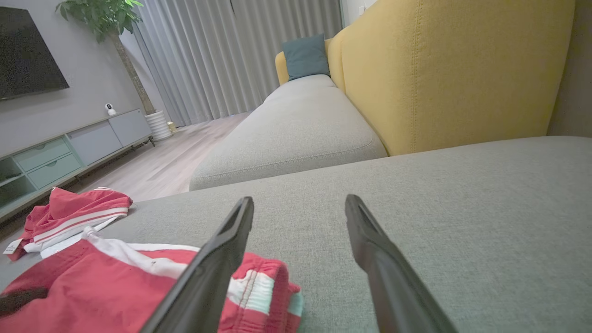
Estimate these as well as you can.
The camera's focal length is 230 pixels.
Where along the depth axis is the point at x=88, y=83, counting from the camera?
2.48 m
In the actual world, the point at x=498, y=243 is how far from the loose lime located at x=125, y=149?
no loose lime visible
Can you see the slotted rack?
nope
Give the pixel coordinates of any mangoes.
no mangoes in view
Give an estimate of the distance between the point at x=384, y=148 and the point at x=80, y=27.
3.64 m
